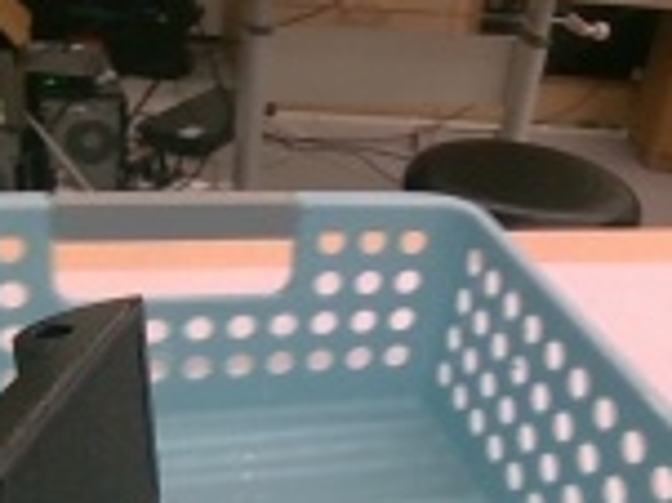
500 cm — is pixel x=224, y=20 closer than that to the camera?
yes
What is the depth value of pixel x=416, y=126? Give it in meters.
roughly 2.776 m
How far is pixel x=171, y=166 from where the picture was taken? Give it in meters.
roughly 2.237 m
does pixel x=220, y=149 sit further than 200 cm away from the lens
yes
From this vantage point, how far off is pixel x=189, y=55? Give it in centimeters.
roughly 288.0 cm
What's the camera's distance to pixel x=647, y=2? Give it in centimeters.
roughly 160.2 cm
